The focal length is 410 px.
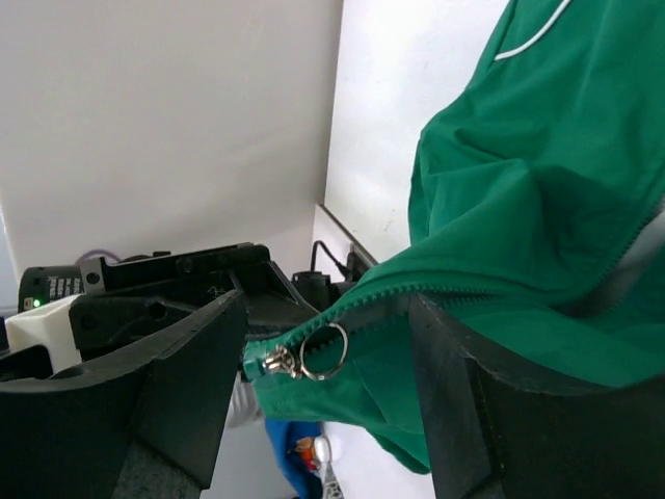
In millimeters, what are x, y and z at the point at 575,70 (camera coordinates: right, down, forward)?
(160, -121, 277)

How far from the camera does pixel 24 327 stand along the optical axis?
199 millimetres

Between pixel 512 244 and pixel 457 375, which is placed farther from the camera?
pixel 512 244

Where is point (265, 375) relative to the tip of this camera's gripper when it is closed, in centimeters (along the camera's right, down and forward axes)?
(-2.6, 3.5, 2.0)

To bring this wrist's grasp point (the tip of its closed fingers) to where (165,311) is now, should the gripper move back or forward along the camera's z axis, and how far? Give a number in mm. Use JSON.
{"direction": "forward", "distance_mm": 47}

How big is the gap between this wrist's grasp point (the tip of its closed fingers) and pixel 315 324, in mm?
17

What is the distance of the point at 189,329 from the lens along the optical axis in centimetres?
10.2

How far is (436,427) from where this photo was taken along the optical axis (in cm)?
10.1

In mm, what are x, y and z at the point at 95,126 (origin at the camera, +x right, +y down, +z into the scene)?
(-395, -192, 646)

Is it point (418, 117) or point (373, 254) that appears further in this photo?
point (373, 254)

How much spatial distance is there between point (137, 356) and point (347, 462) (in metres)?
0.797

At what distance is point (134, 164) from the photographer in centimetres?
69.3

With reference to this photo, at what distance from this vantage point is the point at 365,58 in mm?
612

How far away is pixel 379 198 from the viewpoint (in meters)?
0.595

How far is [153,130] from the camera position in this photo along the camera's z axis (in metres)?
0.682

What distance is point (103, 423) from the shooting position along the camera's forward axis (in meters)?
0.060

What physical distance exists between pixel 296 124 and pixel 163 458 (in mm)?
735

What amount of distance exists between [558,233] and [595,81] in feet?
0.330

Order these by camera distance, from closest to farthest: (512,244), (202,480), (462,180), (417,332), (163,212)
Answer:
(202,480) < (417,332) < (512,244) < (462,180) < (163,212)

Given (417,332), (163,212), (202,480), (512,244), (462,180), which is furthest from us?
(163,212)

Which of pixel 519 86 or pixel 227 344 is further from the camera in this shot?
pixel 519 86

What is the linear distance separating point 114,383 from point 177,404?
0.90 inches

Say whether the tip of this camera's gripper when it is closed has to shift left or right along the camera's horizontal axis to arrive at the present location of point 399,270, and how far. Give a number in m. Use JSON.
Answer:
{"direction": "right", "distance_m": 0.030}

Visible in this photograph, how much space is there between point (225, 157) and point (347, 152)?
0.225m

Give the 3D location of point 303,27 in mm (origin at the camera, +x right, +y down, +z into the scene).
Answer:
(-65, -376, 695)

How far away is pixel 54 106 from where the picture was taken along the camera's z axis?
2.016 ft

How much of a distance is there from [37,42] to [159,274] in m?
0.574
